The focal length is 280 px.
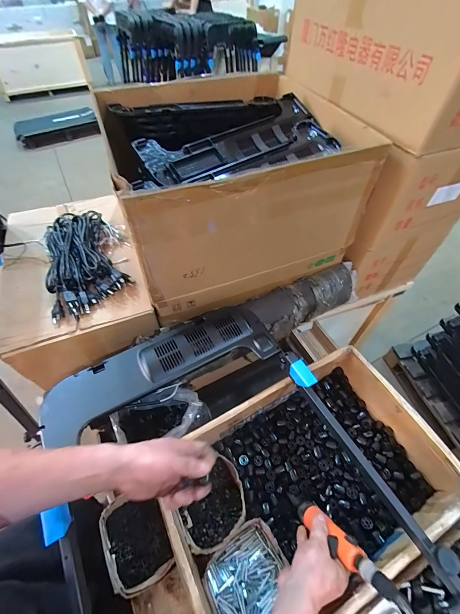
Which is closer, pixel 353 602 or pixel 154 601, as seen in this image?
pixel 353 602

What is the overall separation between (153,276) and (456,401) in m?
1.428

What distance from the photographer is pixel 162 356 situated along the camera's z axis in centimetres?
59.5

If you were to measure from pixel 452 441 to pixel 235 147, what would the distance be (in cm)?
150.9

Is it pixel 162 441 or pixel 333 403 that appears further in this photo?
pixel 333 403

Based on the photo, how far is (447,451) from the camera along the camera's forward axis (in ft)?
1.791

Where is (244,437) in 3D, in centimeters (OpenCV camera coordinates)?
(3.7, 31.8, 69.2)

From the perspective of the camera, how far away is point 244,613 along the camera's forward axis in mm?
497

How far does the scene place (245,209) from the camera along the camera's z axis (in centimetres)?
54.8

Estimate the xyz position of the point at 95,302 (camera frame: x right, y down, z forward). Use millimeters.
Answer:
(-327, -11, 688)

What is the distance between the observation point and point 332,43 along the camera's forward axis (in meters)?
0.652

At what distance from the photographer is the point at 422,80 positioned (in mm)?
521

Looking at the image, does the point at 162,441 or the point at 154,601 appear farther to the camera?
the point at 154,601

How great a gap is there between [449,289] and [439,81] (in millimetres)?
1669

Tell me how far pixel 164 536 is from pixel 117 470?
13.03 inches

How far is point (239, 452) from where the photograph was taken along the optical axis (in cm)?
65.9

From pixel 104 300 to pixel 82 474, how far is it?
40.6 centimetres

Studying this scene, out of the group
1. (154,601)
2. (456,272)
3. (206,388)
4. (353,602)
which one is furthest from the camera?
(456,272)

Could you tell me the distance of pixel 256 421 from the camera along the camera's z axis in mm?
688

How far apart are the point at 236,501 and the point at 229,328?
0.367 metres

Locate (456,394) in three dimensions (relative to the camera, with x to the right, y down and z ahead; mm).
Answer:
(1002, 386, 1254)

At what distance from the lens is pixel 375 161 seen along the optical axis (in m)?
0.590

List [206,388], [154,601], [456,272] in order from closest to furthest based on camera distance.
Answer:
[154,601] → [206,388] → [456,272]
